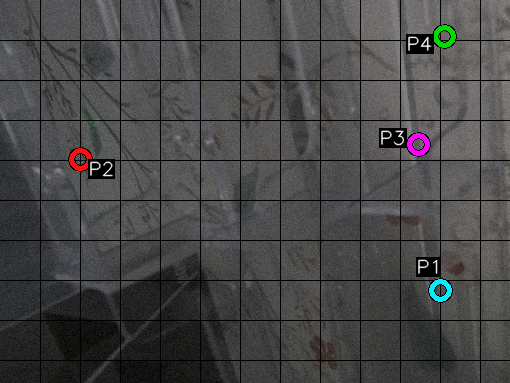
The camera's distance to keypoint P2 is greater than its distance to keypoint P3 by 16 cm.
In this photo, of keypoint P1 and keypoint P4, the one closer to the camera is keypoint P4.
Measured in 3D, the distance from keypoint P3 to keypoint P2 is 21 cm.
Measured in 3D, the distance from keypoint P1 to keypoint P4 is 7 cm.
